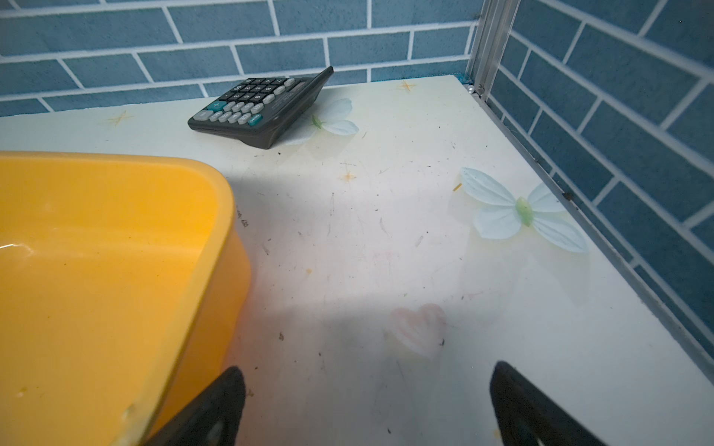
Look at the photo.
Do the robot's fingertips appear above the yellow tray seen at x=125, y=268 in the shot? no
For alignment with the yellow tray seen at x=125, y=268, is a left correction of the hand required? yes
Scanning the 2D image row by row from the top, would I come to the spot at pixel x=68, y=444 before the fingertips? no
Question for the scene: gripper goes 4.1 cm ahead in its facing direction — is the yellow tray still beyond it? yes
